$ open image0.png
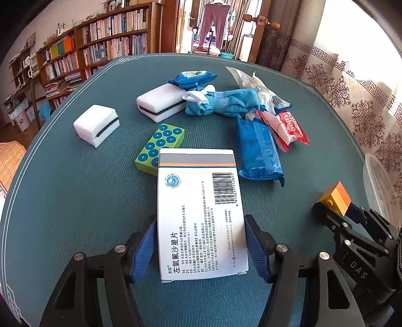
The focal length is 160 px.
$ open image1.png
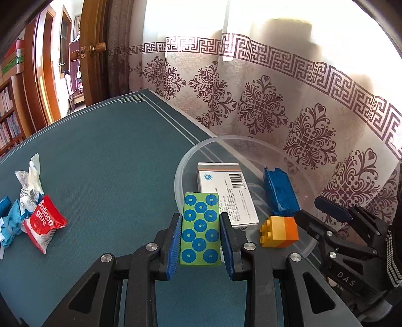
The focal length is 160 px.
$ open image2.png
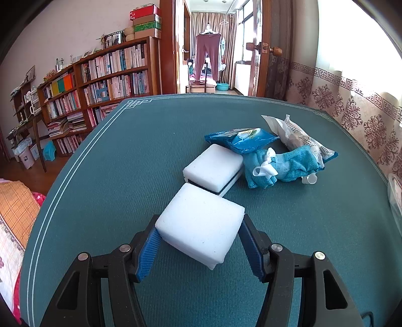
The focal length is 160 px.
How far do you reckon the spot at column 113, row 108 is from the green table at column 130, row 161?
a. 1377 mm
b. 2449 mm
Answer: a. 1377 mm
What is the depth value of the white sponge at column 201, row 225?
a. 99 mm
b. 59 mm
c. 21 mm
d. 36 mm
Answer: a. 99 mm
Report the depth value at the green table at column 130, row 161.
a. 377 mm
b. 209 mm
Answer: b. 209 mm
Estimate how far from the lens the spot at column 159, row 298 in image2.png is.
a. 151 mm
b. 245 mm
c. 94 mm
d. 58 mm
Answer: c. 94 mm
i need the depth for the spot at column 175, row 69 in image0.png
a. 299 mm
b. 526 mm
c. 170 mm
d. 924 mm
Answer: a. 299 mm
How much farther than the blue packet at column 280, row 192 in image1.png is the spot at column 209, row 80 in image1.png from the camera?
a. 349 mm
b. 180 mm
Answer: b. 180 mm
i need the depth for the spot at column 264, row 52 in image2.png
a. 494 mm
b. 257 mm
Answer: a. 494 mm
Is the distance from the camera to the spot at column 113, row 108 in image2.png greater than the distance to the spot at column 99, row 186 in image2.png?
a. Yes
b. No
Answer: a. Yes
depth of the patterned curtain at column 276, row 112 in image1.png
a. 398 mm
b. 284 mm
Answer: b. 284 mm
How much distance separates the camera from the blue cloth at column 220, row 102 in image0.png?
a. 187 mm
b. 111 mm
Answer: a. 187 mm
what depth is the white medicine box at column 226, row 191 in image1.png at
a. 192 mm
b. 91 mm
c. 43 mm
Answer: a. 192 mm
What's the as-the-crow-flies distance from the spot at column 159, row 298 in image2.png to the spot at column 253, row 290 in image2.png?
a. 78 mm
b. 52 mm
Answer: a. 78 mm
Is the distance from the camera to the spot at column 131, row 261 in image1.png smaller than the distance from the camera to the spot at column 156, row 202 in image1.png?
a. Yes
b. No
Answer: a. Yes
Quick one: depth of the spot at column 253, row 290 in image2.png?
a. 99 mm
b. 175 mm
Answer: a. 99 mm
